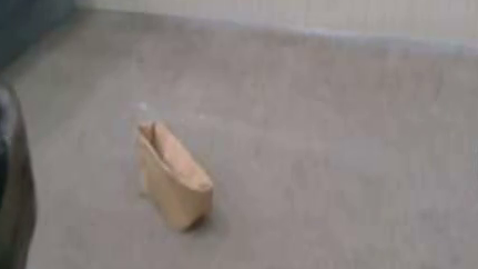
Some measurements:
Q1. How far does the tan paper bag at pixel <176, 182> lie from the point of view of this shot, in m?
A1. 0.844 m

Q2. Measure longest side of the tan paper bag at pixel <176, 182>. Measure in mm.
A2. 168 mm

